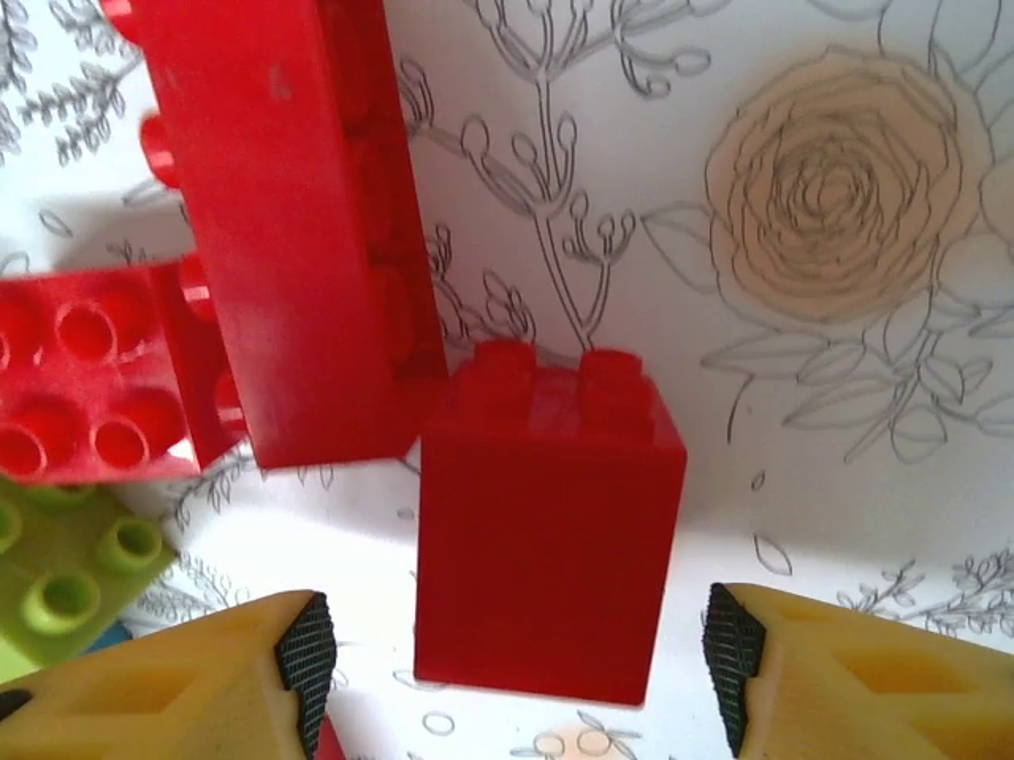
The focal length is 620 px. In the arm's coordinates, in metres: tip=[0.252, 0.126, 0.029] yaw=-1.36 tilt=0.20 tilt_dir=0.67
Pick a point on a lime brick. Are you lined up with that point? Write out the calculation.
Lime brick: pixel (64, 572)
Going straight down, the gripper lands at: (519, 615)
Gap right in the image ≈ -0.072 m
Gap up in the image ≈ 0.005 m
Image right, in the arm's axes = (cos(yaw), sin(yaw)) = (cos(-1.36), sin(-1.36)) = (0.209, -0.978)
Image up, in the arm's axes = (-sin(yaw), cos(yaw)) = (0.978, 0.209)
Move = gap right * image right + gap up * image up = -0.072 * (0.209, -0.978) + 0.005 * (0.978, 0.209) = (-0.010, 0.071) m
New position = tip + move = (0.252, 0.126) + (-0.010, 0.071) = (0.242, 0.197) m
Distance to move = sqrt((-0.010)^2 + 0.071^2) = 0.072 m
Lined up (within 0.02 m)? 0.072 >= 0.02, so no
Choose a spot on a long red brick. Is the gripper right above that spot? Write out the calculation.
Long red brick: pixel (293, 222)
Going straight down, the gripper lands at: (519, 615)
Gap right in the image ≈ -0.026 m
Gap up in the image ≈ 0.058 m
Image right, in the arm's axes = (cos(yaw), sin(yaw)) = (cos(-1.36), sin(-1.36)) = (0.209, -0.978)
Image up, in the arm's axes = (-sin(yaw), cos(yaw)) = (0.978, 0.209)
Move = gap right * image right + gap up * image up = -0.026 * (0.209, -0.978) + 0.058 * (0.978, 0.209) = (0.051, 0.038) m
New position = tip + move = (0.252, 0.126) + (0.051, 0.038) = (0.303, 0.164) m
Distance to move = sqrt(0.051^2 + 0.038^2) = 0.064 m
Lined up (within 0.02 m)? 0.064 >= 0.02, so no
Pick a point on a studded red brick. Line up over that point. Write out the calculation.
Studded red brick: pixel (87, 372)
Going straight down, the gripper lands at: (519, 615)
Gap right in the image ≈ -0.059 m
Gap up in the image ≈ 0.038 m
Image right, in the arm's axes = (cos(yaw), sin(yaw)) = (cos(-1.36), sin(-1.36)) = (0.209, -0.978)
Image up, in the arm's axes = (-sin(yaw), cos(yaw)) = (0.978, 0.209)
Move = gap right * image right + gap up * image up = -0.059 * (0.209, -0.978) + 0.038 * (0.978, 0.209) = (0.025, 0.066) m
New position = tip + move = (0.252, 0.126) + (0.025, 0.066) = (0.277, 0.192) m
Distance to move = sqrt(0.025^2 + 0.066^2) = 0.071 m
Lined up before the move (within 0.02 m)? 0.071 >= 0.02, so no
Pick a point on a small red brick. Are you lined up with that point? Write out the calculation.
Small red brick: pixel (547, 524)
Going straight down, the gripper lands at: (519, 615)
Gap right in the image ≈ 0.005 m
Gap up in the image ≈ 0.022 m
Image right, in the arm's axes = (cos(yaw), sin(yaw)) = (cos(-1.36), sin(-1.36)) = (0.209, -0.978)
Image up, in the arm's axes = (-sin(yaw), cos(yaw)) = (0.978, 0.209)
Move = gap right * image right + gap up * image up = 0.005 * (0.209, -0.978) + 0.022 * (0.978, 0.209) = (0.023, 0.000) m
New position = tip + move = (0.252, 0.126) + (0.023, 0.000) = (0.275, 0.126) m
Distance to move = sqrt(0.023^2 + 0.000^2) = 0.023 m
Lined up (within 0.02 m)? 0.023 >= 0.02, so no
